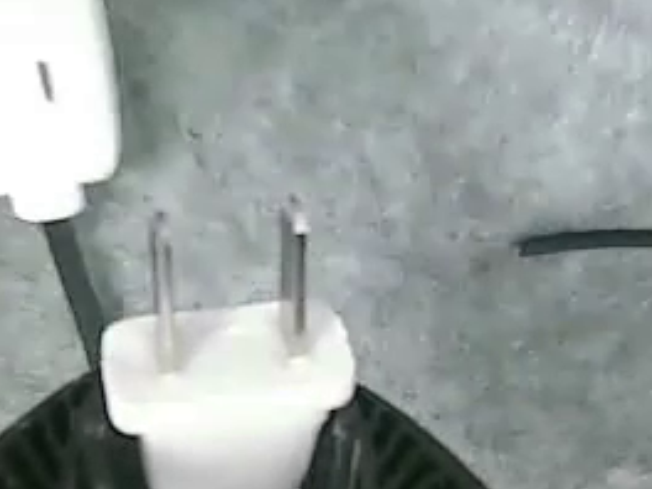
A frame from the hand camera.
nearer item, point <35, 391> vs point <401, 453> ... point <401, 453>
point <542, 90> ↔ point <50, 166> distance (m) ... 0.086
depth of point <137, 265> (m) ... 0.205
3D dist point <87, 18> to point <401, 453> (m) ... 0.089
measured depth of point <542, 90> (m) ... 0.198
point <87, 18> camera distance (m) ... 0.167
